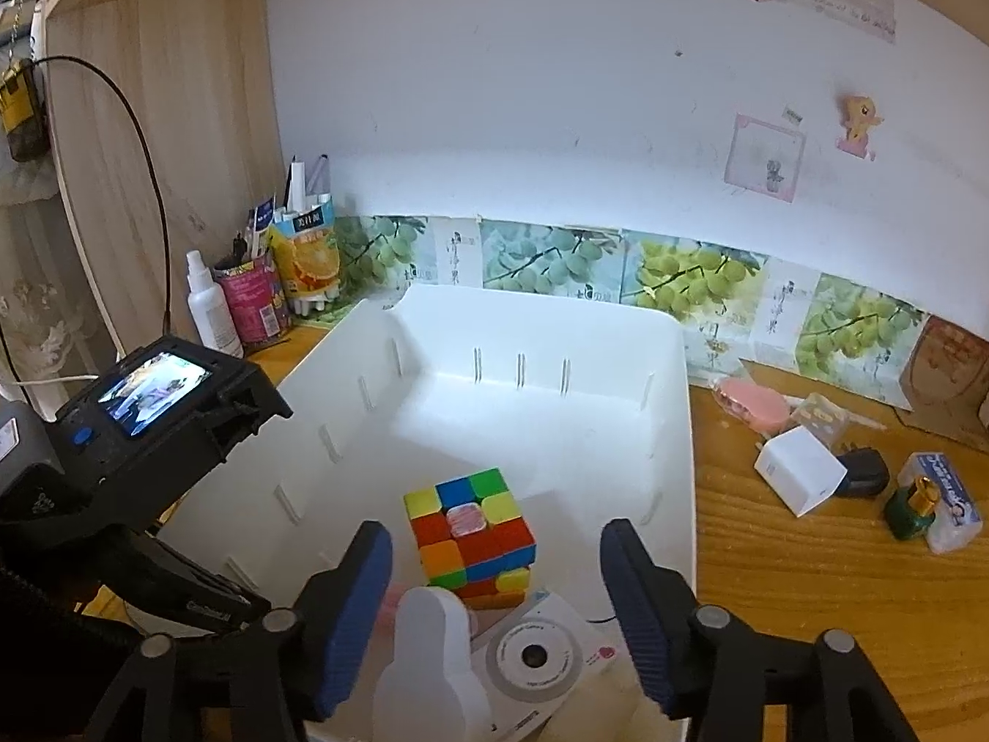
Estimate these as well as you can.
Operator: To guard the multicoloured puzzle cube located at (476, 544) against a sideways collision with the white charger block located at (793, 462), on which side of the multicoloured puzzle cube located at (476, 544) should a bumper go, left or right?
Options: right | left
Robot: right
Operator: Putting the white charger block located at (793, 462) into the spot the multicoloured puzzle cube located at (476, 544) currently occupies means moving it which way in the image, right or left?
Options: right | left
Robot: left
